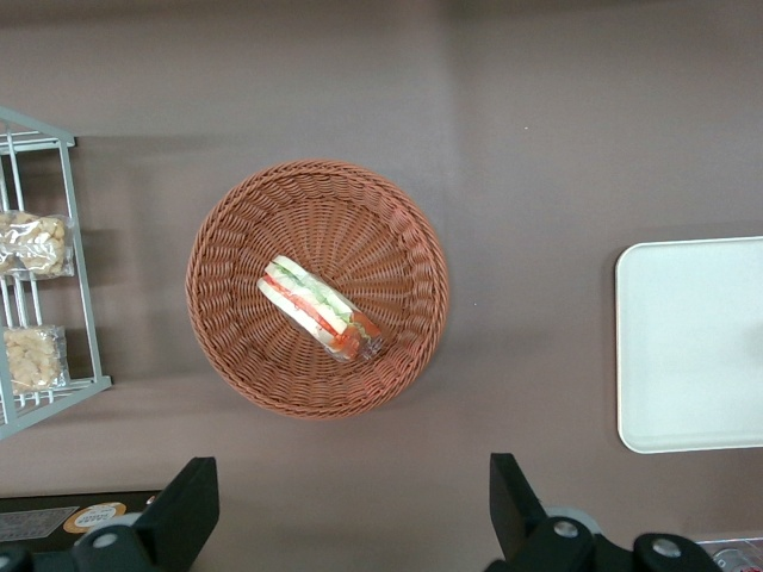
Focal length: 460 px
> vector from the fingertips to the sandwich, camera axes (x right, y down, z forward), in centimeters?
(-5.4, -3.7, 31.3)
